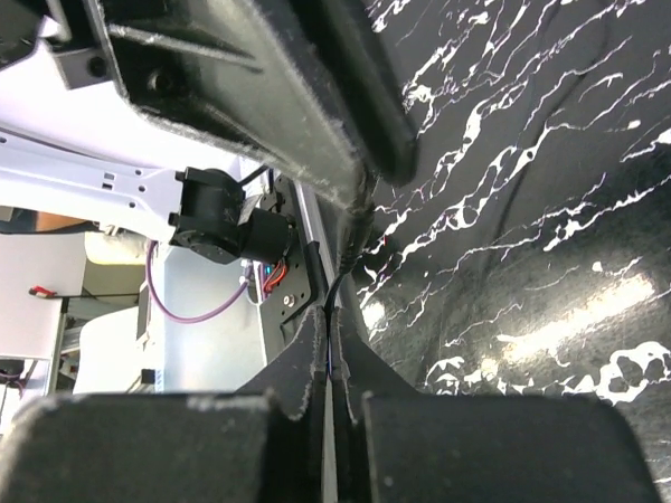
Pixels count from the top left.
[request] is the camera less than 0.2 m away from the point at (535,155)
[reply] nope
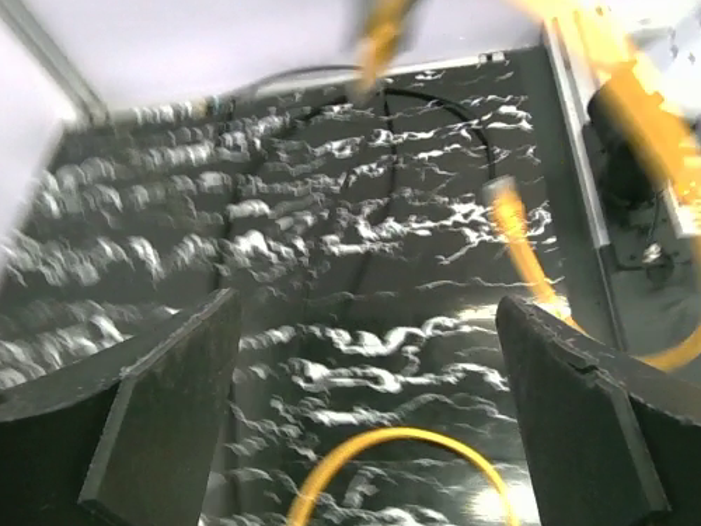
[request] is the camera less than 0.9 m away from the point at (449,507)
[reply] yep
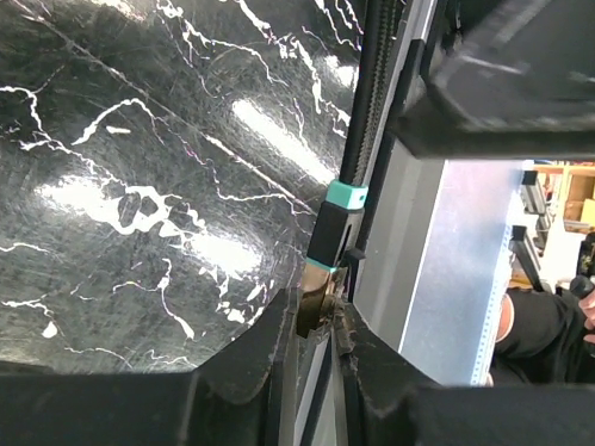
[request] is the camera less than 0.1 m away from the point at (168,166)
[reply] nope
